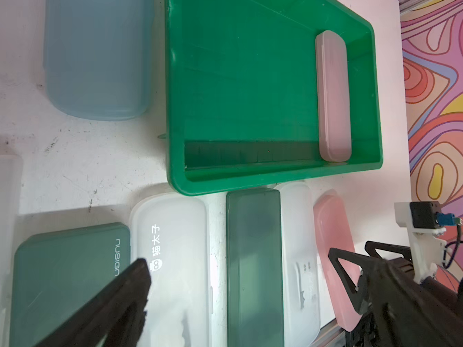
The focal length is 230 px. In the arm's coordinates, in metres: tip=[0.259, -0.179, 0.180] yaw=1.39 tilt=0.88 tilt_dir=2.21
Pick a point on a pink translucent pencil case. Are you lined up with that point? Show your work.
Pink translucent pencil case: pixel (330, 45)
Going straight down, the gripper lands at: (155, 219)
Offset right in the image ≈ 0.274 m
Offset up in the image ≈ 0.247 m
Image right, in the arm's axes = (cos(yaw), sin(yaw)) = (cos(1.39), sin(1.39)) = (0.180, 0.984)
Image up, in the arm's axes = (-sin(yaw), cos(yaw)) = (-0.984, 0.180)
Move = offset right × image right + offset up × image up = 0.274 × (0.180, 0.984) + 0.247 × (-0.984, 0.180) = (-0.194, 0.314) m
Target = tip + move = (0.259, -0.179) + (-0.194, 0.314) = (0.065, 0.135) m
Length of the move = √((-0.194)² + 0.314²) = 0.369 m
Lined up (within 0.02 m)? 0.369 ≥ 0.02, so no
